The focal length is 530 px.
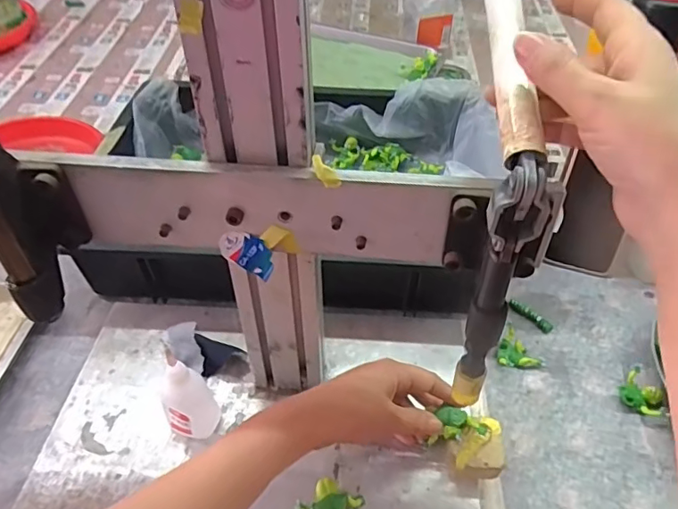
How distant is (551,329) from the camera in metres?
0.520

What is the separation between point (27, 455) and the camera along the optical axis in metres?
0.445

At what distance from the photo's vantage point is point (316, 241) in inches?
13.04

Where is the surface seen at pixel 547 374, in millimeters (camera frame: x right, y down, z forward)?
(195, 112, 488)

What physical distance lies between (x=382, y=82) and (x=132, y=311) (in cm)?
50.9

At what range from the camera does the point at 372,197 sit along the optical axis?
307mm

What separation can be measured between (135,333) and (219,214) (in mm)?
244

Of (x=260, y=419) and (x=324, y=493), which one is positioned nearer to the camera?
(x=260, y=419)

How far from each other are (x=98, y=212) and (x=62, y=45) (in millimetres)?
772

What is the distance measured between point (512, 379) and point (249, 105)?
1.139ft

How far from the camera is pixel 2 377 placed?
48.8 cm

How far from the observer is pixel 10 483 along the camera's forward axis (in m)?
0.435

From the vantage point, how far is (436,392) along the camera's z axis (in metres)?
0.412

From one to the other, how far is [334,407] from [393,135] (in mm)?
405

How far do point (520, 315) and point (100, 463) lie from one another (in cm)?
39.9

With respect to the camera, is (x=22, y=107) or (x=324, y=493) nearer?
(x=324, y=493)

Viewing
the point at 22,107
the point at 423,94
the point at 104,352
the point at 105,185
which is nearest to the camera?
the point at 105,185

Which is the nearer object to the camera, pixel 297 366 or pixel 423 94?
pixel 297 366

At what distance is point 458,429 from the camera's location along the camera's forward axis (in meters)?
0.403

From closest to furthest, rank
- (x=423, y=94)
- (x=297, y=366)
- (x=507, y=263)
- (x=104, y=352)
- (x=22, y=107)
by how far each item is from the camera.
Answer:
(x=507, y=263) → (x=297, y=366) → (x=104, y=352) → (x=423, y=94) → (x=22, y=107)

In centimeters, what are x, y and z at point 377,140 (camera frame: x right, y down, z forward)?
(5.1, -14.7, 68.6)

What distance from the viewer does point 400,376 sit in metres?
0.395

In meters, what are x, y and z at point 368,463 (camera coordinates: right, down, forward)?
(0.024, 0.167, 0.423)
